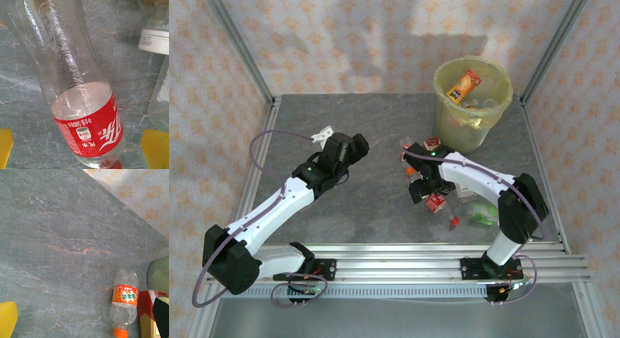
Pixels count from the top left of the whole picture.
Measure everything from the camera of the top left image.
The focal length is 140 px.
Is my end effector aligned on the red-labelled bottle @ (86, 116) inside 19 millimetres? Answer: Yes.
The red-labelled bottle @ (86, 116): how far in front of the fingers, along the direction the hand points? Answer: About 1.5 centimetres, forward only.
